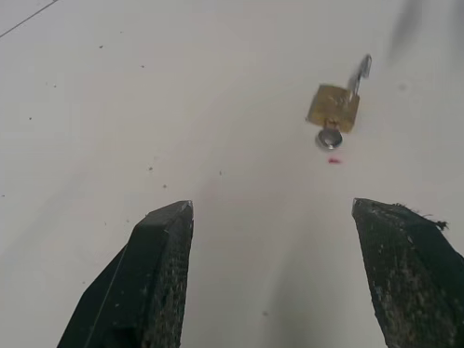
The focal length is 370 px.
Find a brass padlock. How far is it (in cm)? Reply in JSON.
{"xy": [334, 104], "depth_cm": 20.6}
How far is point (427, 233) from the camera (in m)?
0.073
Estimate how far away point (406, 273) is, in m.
0.072
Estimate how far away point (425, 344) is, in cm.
6.6
